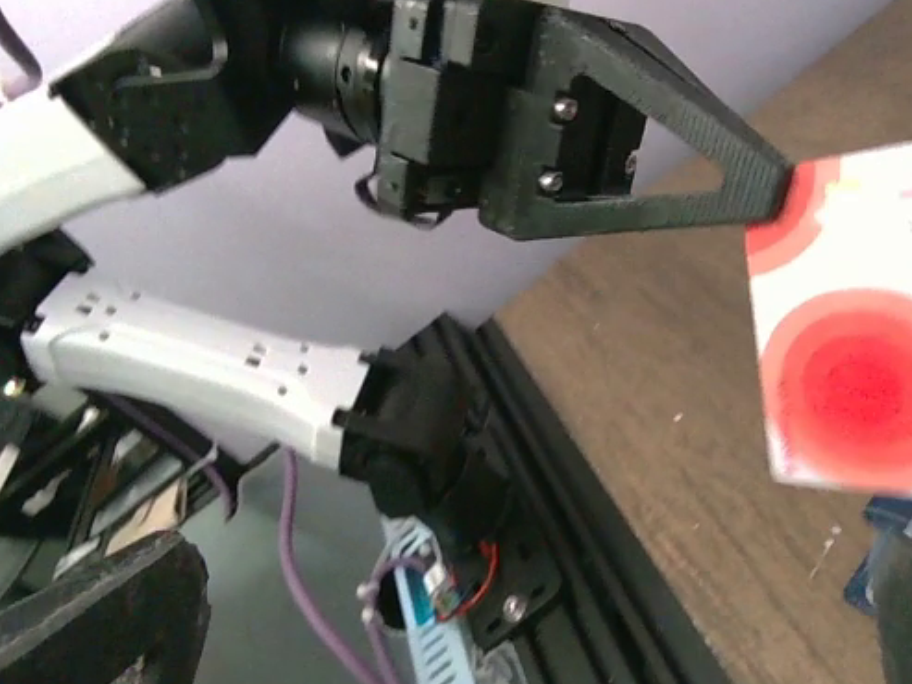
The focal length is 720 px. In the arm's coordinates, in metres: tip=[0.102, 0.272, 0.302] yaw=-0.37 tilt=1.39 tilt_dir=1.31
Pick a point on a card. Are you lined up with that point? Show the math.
Card: at (862, 268)
Spot straight below the gripper: below the picture
Error right in the picture ≈ 0.062 m
Error up in the picture ≈ 0.095 m
Picture right, in the arm's axes = (cos(yaw), sin(yaw)) = (cos(-0.37), sin(-0.37)) = (0.932, -0.362)
Picture up, in the arm's axes = (-sin(yaw), cos(yaw)) = (0.362, 0.932)
Move = error right * picture right + error up * picture up = 0.062 * (0.932, -0.362) + 0.095 * (0.362, 0.932) = (0.092, 0.066) m
Target = tip + move = (0.102, 0.272) + (0.092, 0.066) = (0.194, 0.338) m
Distance to move = sqrt(0.092^2 + 0.066^2) = 0.113 m
Lined up (within 0.02 m)? 0.113 >= 0.02, so no
